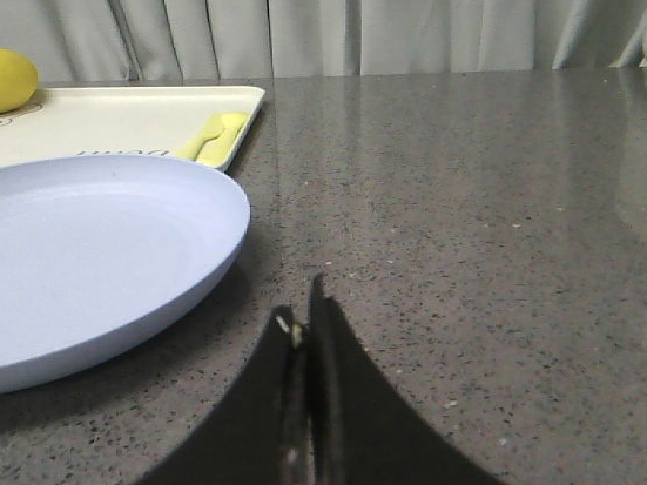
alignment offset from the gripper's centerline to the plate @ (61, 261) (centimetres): 14 to the left and 8 down
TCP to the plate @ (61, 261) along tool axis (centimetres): 20
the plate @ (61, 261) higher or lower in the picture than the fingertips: higher
